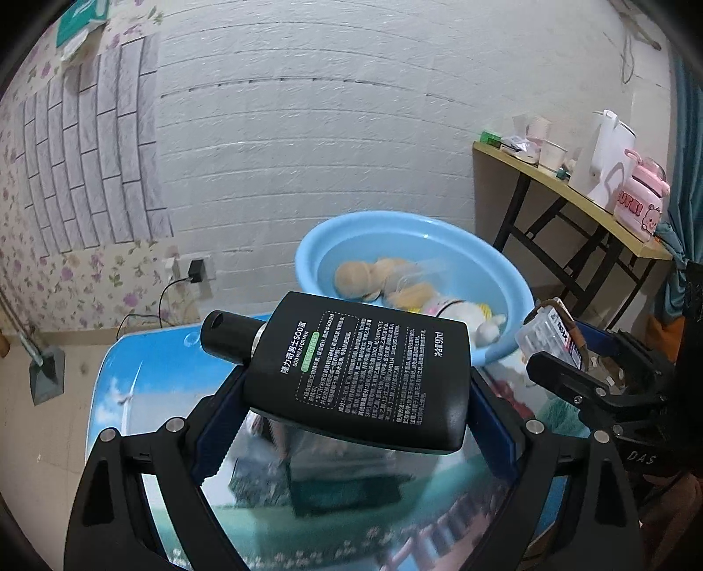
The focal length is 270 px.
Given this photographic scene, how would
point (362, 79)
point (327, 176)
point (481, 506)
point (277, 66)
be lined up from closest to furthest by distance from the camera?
point (481, 506) < point (277, 66) < point (362, 79) < point (327, 176)

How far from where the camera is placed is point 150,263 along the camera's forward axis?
66.1 cm

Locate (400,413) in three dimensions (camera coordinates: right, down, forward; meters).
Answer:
(0.017, 0.043, 0.089)

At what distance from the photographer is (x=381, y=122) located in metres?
0.59

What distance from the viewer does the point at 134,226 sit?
57.1 centimetres

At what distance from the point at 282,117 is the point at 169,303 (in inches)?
27.45

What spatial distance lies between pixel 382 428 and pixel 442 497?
0.17 metres

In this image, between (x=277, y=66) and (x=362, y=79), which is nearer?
(x=277, y=66)

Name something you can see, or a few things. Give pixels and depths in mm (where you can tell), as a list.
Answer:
- wall socket (211, 267): 741 mm
- light blue basin (316, 246): 286 mm
- printed tabletop (132, 373): 221 mm
- flat black lotion bottle (364, 373): 97 mm
- plush toy (465, 316)
- side table (569, 193): 410 mm

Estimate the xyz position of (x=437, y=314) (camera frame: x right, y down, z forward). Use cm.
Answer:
(8.4, 2.1, 26.1)

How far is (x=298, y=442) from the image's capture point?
19.1cm

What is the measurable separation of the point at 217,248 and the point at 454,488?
0.78 m

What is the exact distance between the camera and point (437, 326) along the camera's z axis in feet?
0.36

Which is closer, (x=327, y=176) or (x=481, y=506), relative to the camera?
(x=481, y=506)

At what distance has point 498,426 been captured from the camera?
7.2cm

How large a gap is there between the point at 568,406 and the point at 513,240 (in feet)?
3.13

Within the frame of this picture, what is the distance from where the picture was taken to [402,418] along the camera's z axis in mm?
87

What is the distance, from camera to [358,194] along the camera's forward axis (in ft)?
2.37
